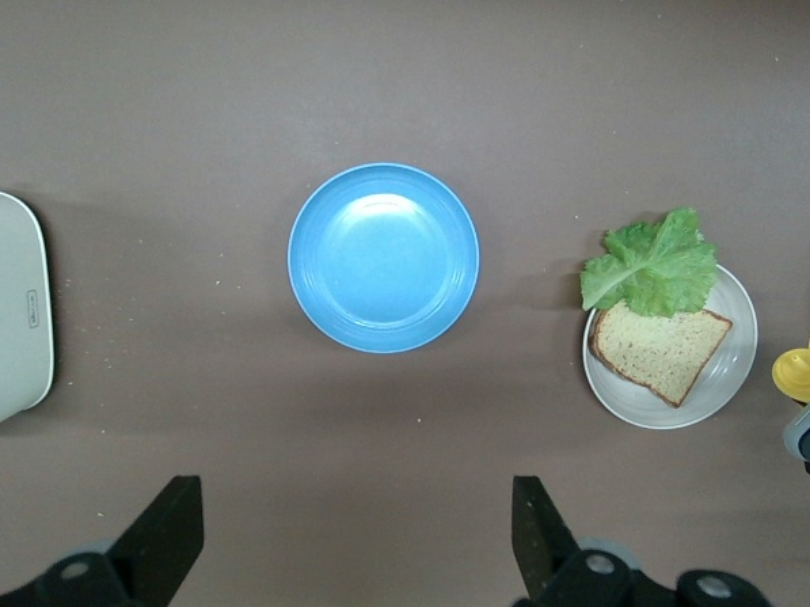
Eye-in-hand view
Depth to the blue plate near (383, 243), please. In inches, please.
22.1
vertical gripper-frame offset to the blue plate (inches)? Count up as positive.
+2.9
